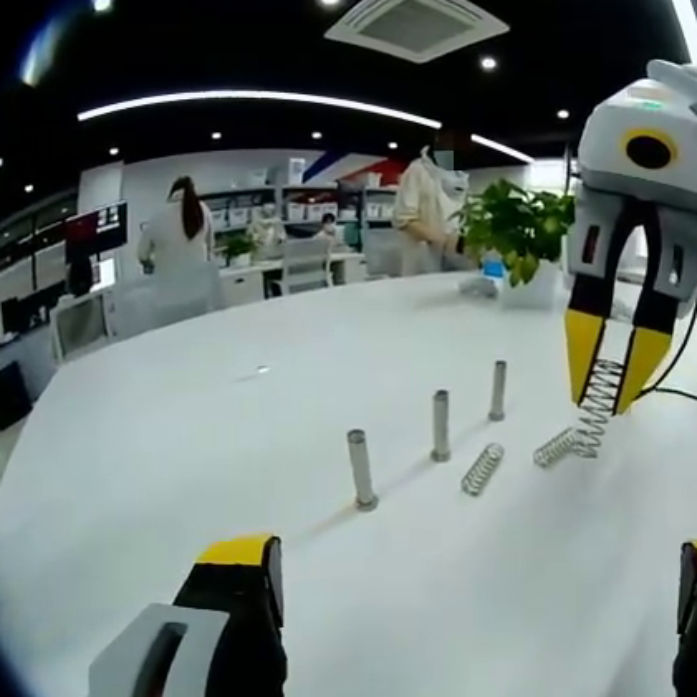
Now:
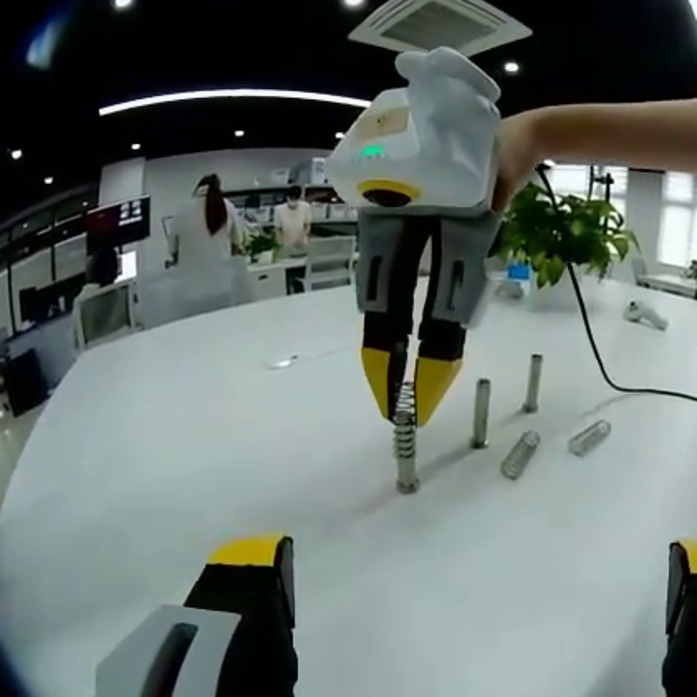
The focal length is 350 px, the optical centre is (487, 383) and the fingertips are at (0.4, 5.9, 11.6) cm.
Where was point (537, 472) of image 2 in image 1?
[500, 486]
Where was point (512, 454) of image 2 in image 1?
[474, 468]
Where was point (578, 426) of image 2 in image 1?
[546, 435]
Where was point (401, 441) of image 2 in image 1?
[355, 458]
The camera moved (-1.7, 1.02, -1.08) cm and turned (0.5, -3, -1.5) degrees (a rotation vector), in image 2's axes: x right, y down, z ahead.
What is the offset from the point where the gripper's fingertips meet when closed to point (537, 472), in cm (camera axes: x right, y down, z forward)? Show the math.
In image 1: (500, 486)
Lens distortion: small
With the camera's turn undone = (500, 486) rotated by (-0.5, 3, 1.5) degrees = (516, 490)
Disparity in x = 516 - 537 = -21 px
Pixels from centre = 516 - 487 = 29 px
Depth = (focal length * move right - pixels from centre * move ahead) / disparity = (350 * (-1.7) - 29 * (-1.08)) / (-21) = (-595 - (-31.32)) / (-21) = -563.68 / (-21) = 26.8 cm
Right of the camera ≈ 3.9 cm
Down from the camera ≈ 7.0 cm
From the fingertips = (right, down, depth) - fingertips = (3.9, 7.0, 26.8) - (0.4, 5.9, 11.6) = (3.5, 1.1, 15.2) cm
Would the fingertips close on that exact spot? no
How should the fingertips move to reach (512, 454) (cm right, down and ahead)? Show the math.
In image 1: (474, 468)
Lens distortion: small
With the camera's turn undone = (474, 468) rotated by (-0.5, 3, 1.5) degrees = (490, 471)
Disparity in x = 490 - 512 = -22 px
Pixels from centre = 490 - 487 = 3 px
Depth = (focal length * move right - pixels from centre * move ahead) / disparity = (350 * (-1.7) - 3 * (-1.08)) / (-22) = (-595 - (-3.24)) / (-22) = -591.76 / (-22) = 26.9 cm
Right of the camera = (x - centre x) * depth / focal length = (512 - 487) * 26.9 / 350 = 1.9 cm
Down from the camera = (y - centre y) * depth / focal length = (454 - 383) * 26.9 / 350 = 5.5 cm
From the fingertips = (right, down, depth) - fingertips = (1.9, 5.5, 26.9) - (0.4, 5.9, 11.6) = (1.5, -0.4, 15.3) cm
Would the fingertips close on that exact spot? no
